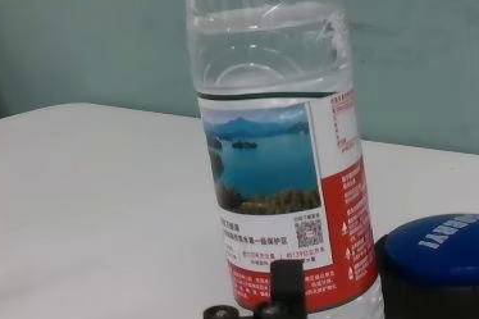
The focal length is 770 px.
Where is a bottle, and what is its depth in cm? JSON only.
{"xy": [268, 33], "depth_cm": 28.2}
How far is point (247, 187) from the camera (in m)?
0.30
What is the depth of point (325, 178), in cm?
29.5
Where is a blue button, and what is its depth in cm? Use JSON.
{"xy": [447, 249], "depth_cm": 34.5}
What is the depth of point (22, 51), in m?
1.14
